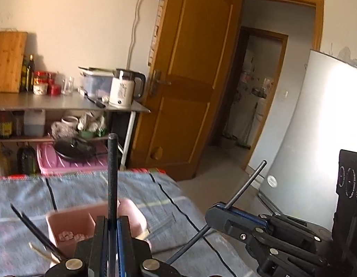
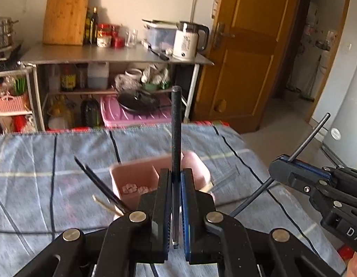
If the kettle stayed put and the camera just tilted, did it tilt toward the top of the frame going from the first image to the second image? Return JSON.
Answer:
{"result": "no"}
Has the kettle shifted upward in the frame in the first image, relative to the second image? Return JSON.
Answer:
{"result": "no"}
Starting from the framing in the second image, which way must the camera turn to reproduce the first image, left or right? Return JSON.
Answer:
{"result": "right"}
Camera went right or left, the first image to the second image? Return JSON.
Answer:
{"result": "left"}
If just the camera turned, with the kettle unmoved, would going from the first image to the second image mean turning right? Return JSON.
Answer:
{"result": "no"}
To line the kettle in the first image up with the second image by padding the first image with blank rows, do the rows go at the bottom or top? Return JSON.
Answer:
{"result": "bottom"}
